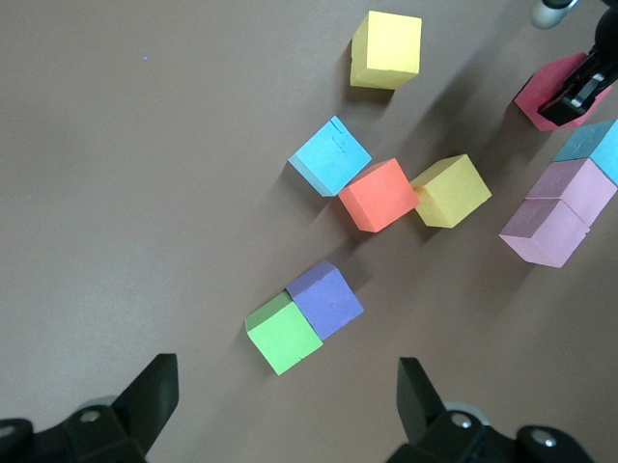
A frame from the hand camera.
With a left-right mirroring error, which side of the gripper would the orange cube at (379,197) show up on in the camera image, left or right? -> left
Suppose the picture is mirrored top-to-bottom. Is the yellow block at (387,39) then to the right or left of the green cube at (277,327)? -> right
If the gripper moved a little to the right in this view, would it get closer to the yellow block at (387,39)? -> yes
